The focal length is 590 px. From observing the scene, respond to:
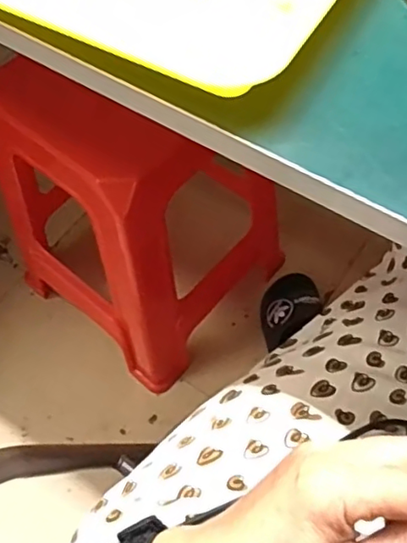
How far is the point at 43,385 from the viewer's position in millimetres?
1033

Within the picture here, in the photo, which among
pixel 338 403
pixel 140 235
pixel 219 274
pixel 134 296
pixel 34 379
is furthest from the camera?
pixel 34 379

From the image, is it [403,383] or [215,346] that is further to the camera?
[215,346]

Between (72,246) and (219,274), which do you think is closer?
(219,274)

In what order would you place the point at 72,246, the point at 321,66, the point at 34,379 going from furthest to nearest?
the point at 72,246 > the point at 34,379 > the point at 321,66

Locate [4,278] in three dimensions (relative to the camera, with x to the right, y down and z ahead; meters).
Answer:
(-0.379, 0.012, 1.151)

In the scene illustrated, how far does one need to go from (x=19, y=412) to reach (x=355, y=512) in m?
0.87

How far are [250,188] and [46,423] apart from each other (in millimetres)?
514

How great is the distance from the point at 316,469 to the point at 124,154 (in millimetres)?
485

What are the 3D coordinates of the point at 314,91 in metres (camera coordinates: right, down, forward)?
(0.065, -0.106, 0.343)

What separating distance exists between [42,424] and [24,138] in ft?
1.63

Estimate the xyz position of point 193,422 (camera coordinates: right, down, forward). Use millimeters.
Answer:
(-8, 117, 470)

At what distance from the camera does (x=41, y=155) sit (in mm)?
724

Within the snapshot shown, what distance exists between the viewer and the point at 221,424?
1.482 ft

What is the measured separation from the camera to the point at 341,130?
1.073 ft

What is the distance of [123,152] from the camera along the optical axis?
2.178 ft

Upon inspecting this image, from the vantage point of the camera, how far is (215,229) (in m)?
0.98

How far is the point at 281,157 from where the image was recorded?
0.32 m

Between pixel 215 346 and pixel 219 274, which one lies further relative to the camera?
pixel 215 346

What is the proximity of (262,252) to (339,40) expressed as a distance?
0.65 metres

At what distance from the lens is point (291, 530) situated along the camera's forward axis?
0.24 metres

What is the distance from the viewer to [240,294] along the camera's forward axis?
1.05m

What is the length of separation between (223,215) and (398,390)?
1.833 feet
